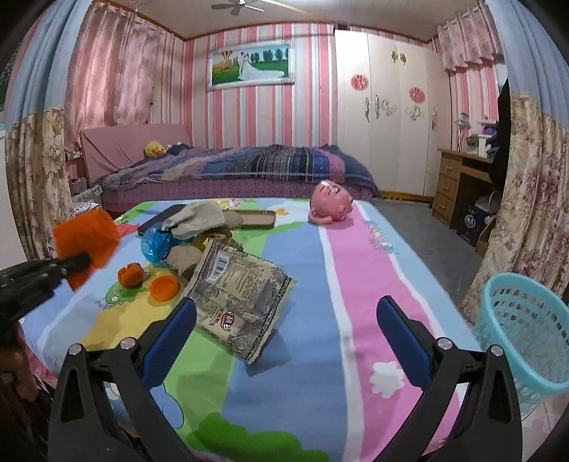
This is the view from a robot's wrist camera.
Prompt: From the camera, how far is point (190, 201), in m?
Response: About 0.596 m

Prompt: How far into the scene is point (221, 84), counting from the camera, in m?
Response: About 2.602 m

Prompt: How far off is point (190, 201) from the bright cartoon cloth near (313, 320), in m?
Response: About 0.524 m

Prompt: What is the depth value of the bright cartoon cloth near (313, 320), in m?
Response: About 0.214 m

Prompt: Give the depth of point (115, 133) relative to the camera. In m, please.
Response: About 1.540 m

